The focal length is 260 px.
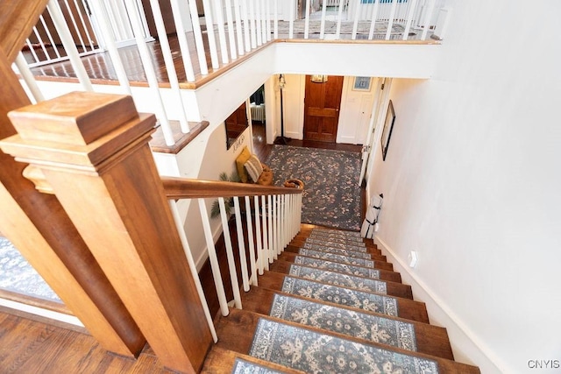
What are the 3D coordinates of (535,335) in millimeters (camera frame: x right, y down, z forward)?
(916, 533, 934)

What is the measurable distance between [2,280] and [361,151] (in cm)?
601

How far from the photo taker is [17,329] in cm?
115

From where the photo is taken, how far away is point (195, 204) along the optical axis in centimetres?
304

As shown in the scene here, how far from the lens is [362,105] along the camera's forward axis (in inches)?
236

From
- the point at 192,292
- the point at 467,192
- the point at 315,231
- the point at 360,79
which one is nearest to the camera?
the point at 192,292

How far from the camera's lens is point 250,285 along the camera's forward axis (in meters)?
1.64

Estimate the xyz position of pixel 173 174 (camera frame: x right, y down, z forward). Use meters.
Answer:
(-0.46, -0.05, 1.11)

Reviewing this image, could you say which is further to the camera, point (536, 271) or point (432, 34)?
point (432, 34)

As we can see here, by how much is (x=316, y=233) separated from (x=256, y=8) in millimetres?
2939

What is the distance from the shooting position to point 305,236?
3773mm

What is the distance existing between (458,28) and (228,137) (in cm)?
309

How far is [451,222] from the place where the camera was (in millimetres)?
1534

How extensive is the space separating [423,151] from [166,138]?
1.91 metres

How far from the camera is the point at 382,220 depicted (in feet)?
10.8

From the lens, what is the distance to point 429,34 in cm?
230

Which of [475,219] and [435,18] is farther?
[435,18]

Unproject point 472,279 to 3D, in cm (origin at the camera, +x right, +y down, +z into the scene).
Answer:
(97, 47, 131)

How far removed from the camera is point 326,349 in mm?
1216

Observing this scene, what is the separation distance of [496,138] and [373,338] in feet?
3.93

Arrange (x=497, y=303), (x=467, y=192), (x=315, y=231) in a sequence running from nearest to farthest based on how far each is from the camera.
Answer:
1. (x=497, y=303)
2. (x=467, y=192)
3. (x=315, y=231)

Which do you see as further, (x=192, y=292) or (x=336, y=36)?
(x=336, y=36)

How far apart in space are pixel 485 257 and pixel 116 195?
1485mm
